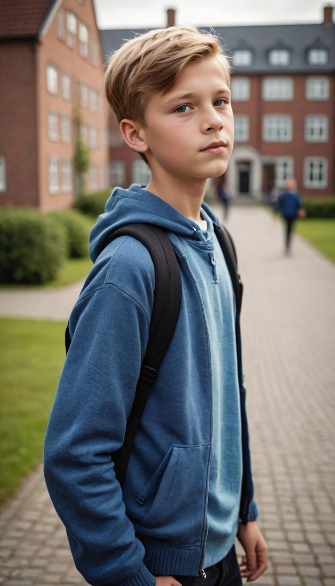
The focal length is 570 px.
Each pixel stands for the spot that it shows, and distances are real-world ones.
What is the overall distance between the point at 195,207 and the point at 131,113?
0.33 m

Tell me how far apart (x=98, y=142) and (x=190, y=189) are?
40.2 metres

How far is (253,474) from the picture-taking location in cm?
452

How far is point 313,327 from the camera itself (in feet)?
30.8

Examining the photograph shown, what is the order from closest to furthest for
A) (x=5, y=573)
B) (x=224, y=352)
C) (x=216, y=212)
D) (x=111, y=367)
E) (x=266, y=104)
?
(x=111, y=367) < (x=224, y=352) < (x=5, y=573) < (x=216, y=212) < (x=266, y=104)

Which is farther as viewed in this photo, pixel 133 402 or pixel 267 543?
pixel 267 543

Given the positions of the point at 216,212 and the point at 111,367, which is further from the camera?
the point at 216,212

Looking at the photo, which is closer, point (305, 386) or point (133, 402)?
point (133, 402)

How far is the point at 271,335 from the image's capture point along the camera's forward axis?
8.90 meters

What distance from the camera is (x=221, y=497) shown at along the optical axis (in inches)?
65.9

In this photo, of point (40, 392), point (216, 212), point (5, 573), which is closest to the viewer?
point (5, 573)

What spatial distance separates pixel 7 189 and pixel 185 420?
1991 centimetres

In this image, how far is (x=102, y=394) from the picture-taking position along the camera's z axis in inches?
52.6

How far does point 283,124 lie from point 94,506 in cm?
5244

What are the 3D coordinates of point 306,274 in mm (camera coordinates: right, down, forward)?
(3531, -473, 14477)

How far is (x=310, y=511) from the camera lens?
12.9 ft

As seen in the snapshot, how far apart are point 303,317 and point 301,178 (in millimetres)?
43098

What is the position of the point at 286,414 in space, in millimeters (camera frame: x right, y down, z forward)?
(1208, 1229, 5793)

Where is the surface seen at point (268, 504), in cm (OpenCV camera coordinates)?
(72, 149, 404)

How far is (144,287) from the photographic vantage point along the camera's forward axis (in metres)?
1.36

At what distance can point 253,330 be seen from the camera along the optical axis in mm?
9164

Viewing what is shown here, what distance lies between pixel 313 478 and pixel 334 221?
113 ft

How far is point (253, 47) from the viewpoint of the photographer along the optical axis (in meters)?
50.9
